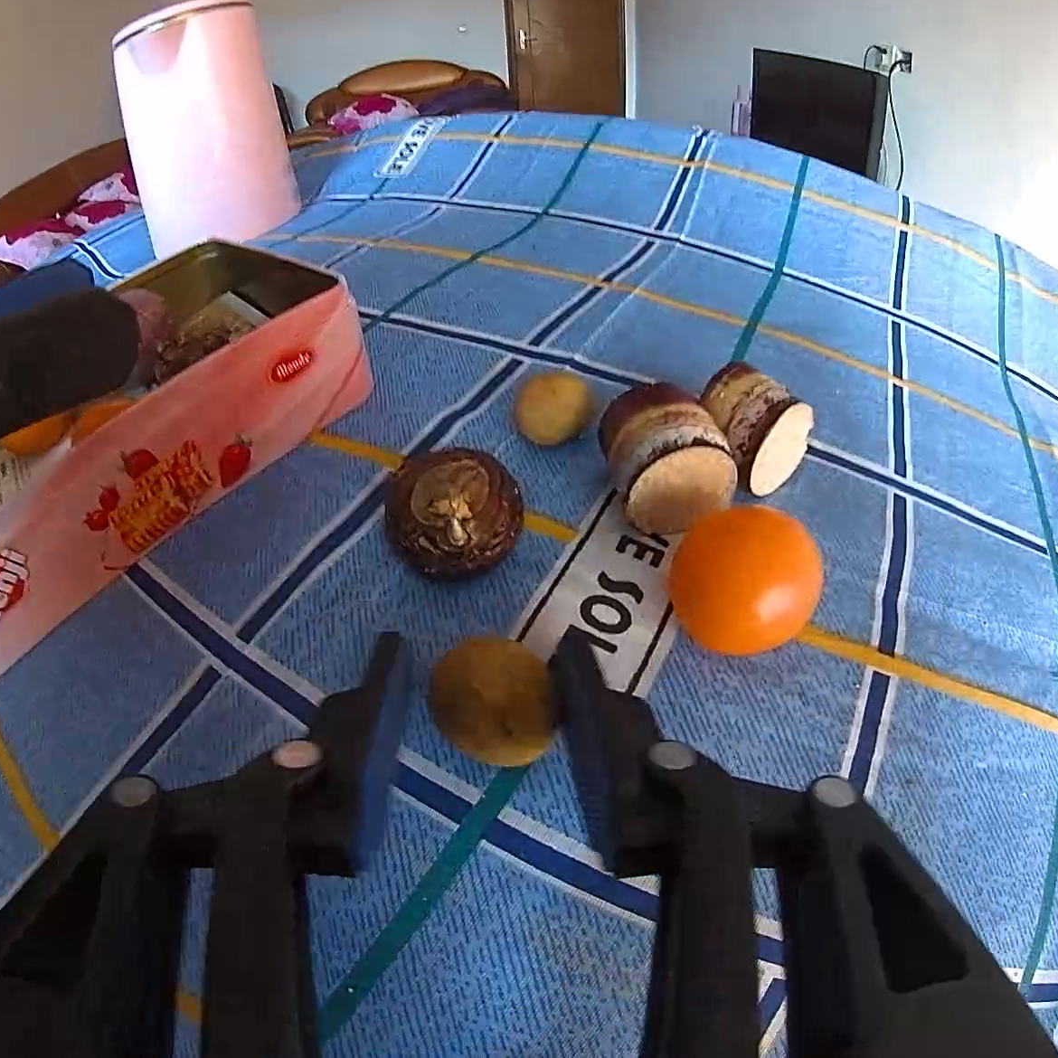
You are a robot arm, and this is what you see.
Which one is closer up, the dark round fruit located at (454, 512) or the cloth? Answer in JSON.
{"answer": "dark round fruit"}
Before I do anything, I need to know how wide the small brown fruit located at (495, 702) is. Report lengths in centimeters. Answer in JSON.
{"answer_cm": 2.5}
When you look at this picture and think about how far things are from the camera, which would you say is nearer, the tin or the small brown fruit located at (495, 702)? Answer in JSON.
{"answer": "small brown fruit"}
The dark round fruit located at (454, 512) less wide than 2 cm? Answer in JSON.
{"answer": false}
